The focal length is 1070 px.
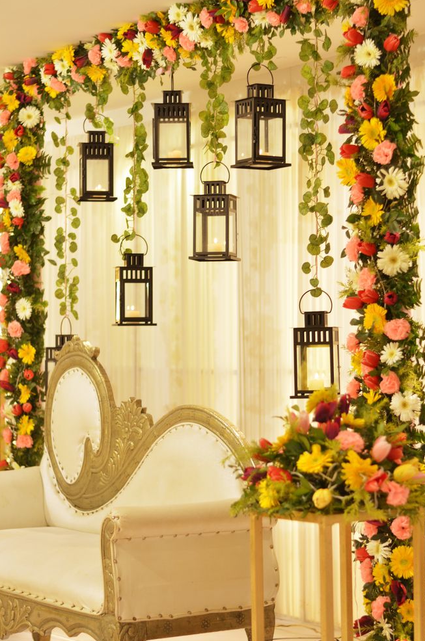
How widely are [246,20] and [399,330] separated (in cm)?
161

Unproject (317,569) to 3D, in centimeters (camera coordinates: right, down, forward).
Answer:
(53, 124, 535)

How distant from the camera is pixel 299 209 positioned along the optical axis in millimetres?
4315

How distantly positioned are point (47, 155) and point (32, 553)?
2433mm

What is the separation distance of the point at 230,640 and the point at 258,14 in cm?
292

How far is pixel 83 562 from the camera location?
4.06m

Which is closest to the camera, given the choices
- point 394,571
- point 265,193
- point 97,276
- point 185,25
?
point 394,571

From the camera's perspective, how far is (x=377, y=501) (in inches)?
111

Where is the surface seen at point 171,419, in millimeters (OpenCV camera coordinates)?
(-168, 406, 4380)

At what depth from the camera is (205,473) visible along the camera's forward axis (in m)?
4.15

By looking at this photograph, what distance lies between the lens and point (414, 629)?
300 cm

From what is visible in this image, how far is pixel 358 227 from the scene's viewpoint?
3.94 meters

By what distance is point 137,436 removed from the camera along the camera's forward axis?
15.2 feet

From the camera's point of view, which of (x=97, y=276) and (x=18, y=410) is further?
(x=97, y=276)

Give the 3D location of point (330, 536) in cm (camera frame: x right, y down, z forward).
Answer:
(32, 58, 289)

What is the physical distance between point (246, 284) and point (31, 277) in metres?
1.19

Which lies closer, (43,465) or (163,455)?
(163,455)

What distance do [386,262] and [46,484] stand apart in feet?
7.24

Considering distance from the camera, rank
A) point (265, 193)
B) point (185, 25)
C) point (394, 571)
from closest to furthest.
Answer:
1. point (394, 571)
2. point (185, 25)
3. point (265, 193)

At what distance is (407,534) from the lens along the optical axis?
371 centimetres

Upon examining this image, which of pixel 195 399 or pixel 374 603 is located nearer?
pixel 374 603

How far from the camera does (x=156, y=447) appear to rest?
4459 mm

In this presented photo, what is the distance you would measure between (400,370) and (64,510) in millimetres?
1962
